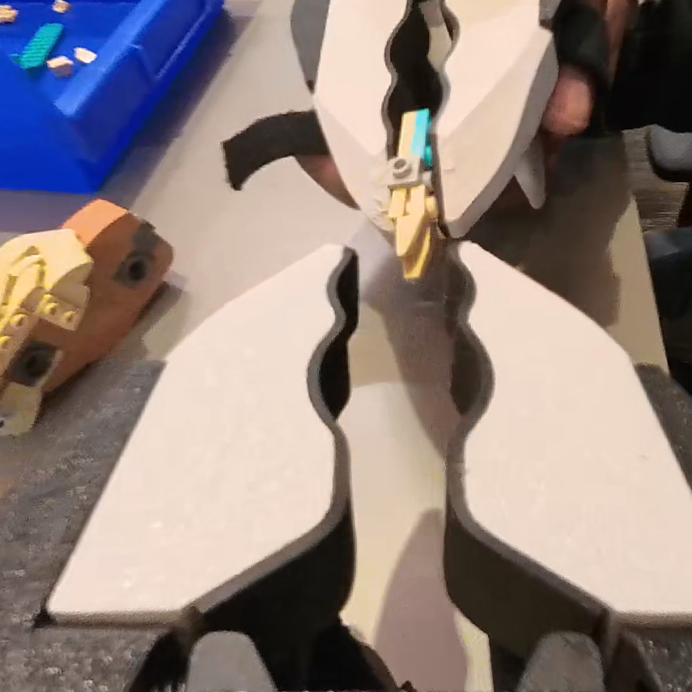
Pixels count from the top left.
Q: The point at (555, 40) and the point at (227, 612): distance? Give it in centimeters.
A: Around 15.0 cm
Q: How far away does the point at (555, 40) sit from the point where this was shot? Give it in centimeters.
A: Around 15.5 cm
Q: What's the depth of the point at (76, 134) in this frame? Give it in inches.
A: Around 11.4 in
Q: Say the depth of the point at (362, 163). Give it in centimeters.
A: Around 15.8 cm
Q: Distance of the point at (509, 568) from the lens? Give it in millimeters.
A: Around 67 mm
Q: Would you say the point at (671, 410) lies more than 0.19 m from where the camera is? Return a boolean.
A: False
